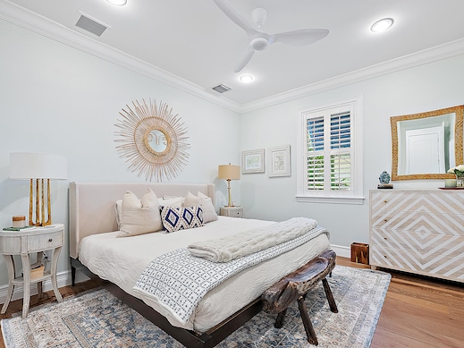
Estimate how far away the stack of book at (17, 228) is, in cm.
205.5
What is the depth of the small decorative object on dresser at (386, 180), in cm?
315.4
